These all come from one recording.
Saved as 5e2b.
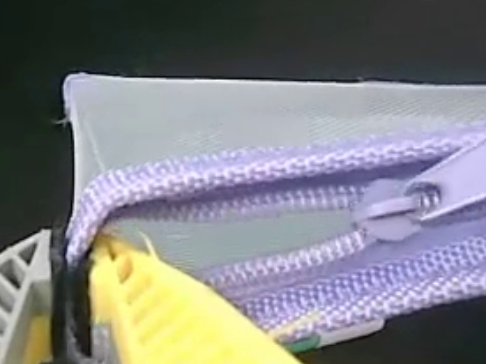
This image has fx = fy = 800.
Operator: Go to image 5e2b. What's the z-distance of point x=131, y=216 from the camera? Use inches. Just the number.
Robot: 5.7
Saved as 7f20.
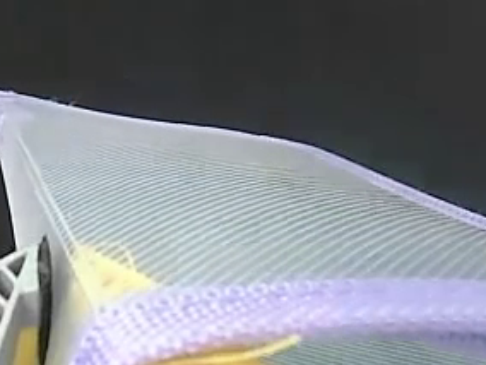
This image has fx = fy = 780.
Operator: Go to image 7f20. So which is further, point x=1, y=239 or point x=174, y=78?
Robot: point x=174, y=78
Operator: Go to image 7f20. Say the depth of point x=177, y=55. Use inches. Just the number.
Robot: 15.8
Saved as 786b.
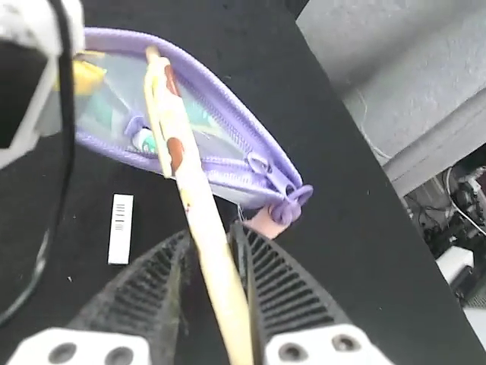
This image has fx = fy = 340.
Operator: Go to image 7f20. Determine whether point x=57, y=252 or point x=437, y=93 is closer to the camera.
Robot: point x=57, y=252
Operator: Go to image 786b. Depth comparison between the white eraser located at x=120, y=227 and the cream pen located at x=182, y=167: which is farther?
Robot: white eraser
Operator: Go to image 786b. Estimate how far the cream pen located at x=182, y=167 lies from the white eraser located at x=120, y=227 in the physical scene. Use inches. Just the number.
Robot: 7.8
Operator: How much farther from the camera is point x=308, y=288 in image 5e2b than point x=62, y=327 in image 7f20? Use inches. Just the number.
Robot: 1.8
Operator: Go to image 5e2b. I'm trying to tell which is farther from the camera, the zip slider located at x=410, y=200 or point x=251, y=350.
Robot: zip slider located at x=410, y=200
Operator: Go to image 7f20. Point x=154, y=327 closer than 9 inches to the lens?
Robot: yes
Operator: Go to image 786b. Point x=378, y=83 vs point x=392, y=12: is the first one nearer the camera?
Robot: no
